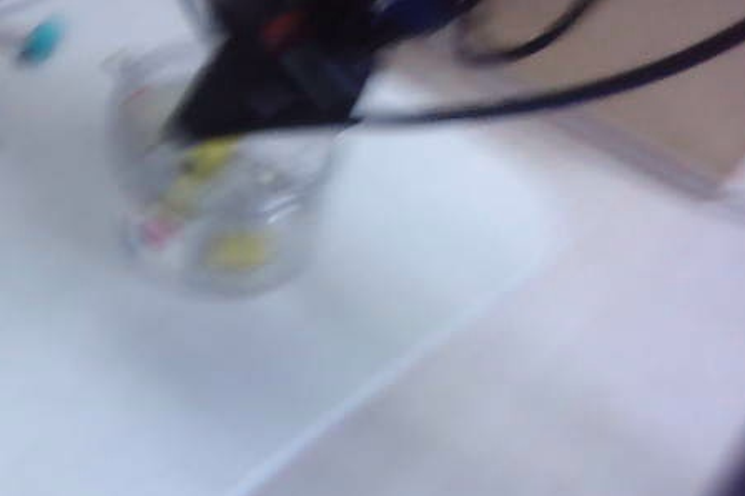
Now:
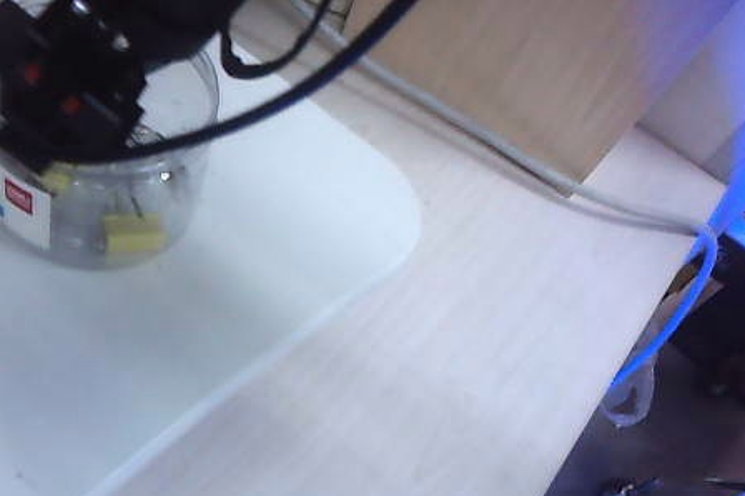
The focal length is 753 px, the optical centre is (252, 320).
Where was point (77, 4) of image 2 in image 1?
moved
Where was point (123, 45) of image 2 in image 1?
moved
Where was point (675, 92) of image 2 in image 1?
out of view
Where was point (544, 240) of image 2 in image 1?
[691, 243]
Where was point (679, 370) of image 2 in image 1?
out of view
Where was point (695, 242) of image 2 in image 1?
out of view
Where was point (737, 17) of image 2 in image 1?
out of view
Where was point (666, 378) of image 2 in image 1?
out of view
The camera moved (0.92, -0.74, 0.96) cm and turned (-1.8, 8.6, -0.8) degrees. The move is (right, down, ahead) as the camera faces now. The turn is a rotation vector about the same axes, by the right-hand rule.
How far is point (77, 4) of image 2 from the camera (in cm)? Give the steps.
Match in image 1: it moved, so can't triangulate
Depth ≈ 24.6 cm
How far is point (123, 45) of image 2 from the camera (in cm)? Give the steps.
Match in image 1: it moved, so can't triangulate
Depth ≈ 25.4 cm
